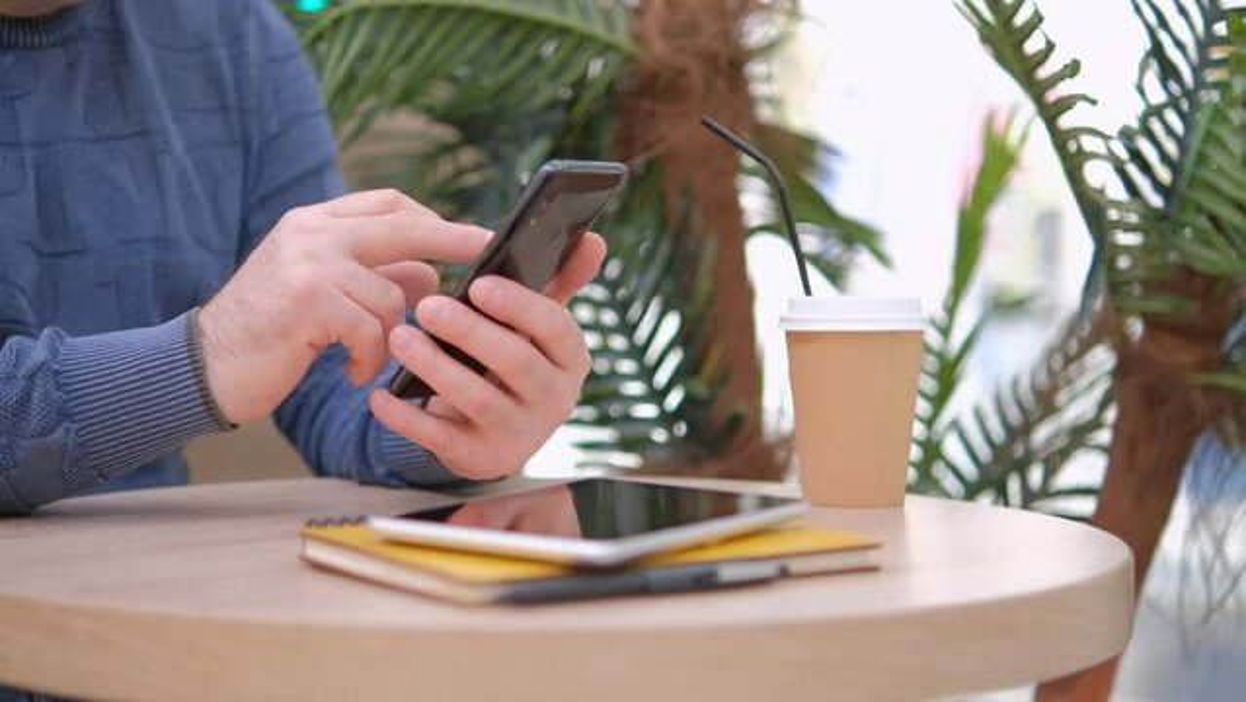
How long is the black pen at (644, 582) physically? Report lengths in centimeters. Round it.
12

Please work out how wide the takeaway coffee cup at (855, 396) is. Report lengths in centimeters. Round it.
7

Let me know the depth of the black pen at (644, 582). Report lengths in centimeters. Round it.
109

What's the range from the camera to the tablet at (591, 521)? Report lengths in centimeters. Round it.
115

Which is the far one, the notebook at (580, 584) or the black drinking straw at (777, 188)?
black drinking straw

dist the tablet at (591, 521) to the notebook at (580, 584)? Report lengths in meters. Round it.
0.07

